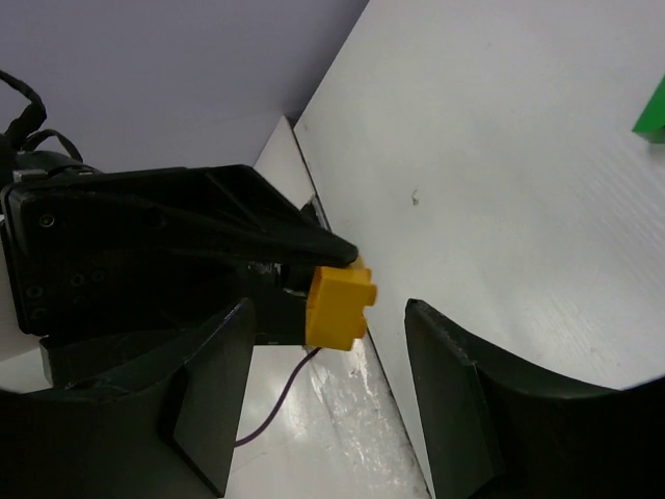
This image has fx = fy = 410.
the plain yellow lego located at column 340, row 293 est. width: 24 mm
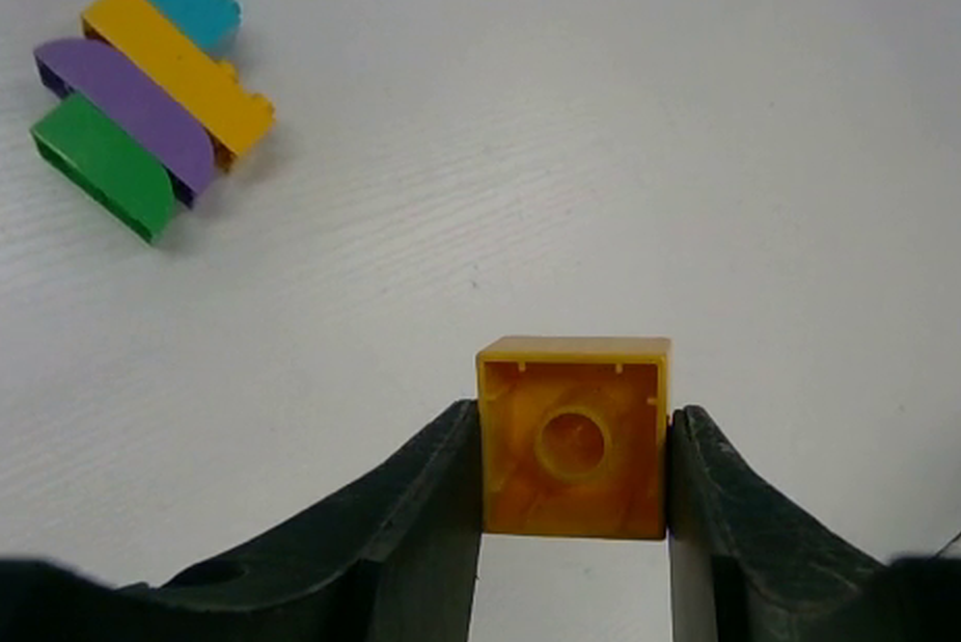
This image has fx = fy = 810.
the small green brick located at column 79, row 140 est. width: 23 mm
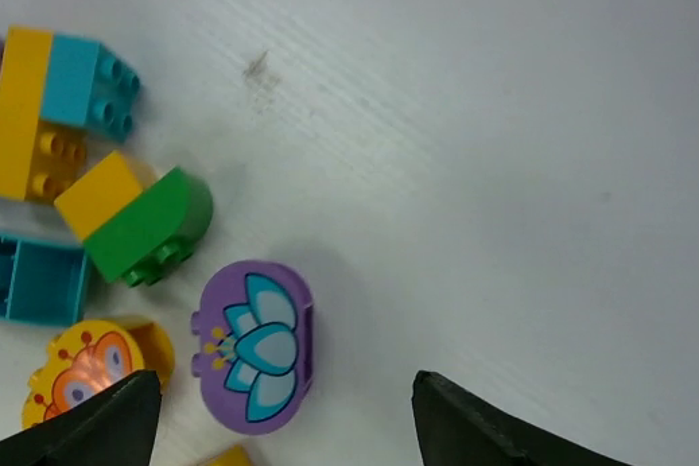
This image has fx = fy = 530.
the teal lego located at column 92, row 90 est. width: 35 mm
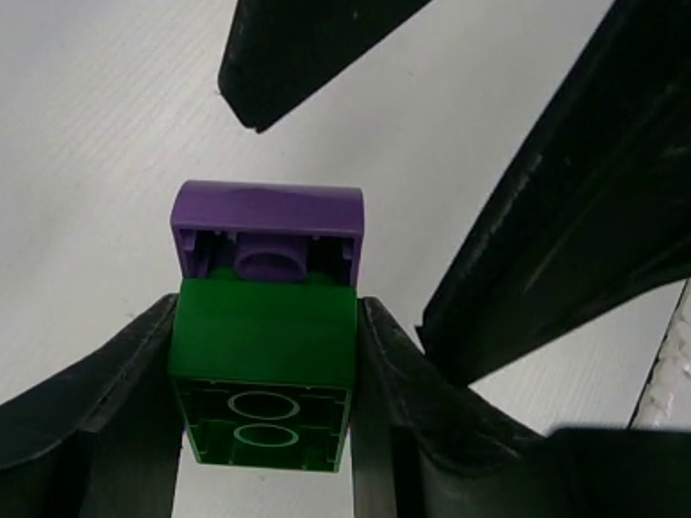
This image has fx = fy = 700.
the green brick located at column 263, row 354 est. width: 30 mm
